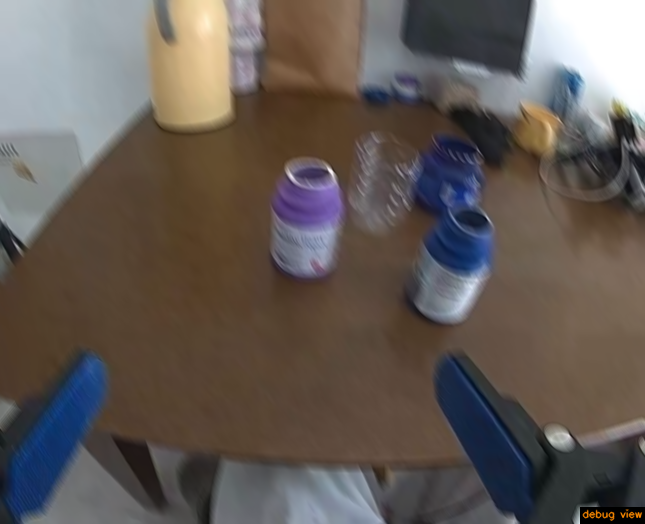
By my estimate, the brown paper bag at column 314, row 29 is 699 millimeters from the camera.
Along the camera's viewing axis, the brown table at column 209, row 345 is 309 millimeters out.
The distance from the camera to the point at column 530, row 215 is 517 millimeters.
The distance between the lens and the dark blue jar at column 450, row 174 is 443 millimeters.
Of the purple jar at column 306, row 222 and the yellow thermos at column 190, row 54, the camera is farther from the yellow thermos.
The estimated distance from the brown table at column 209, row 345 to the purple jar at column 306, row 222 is 132 millimeters.
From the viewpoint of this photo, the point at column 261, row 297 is 355 millimeters away.
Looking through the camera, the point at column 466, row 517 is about 342 millimeters away.
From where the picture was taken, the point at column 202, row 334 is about 315 millimeters away.
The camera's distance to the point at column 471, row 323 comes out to 357 millimeters.
